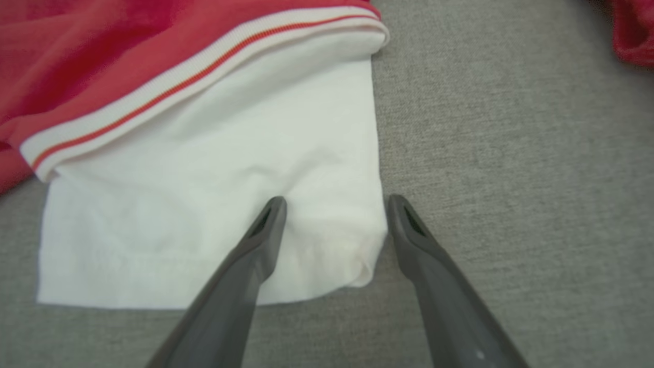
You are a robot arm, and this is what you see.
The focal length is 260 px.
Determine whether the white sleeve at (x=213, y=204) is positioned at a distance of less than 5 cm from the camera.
no

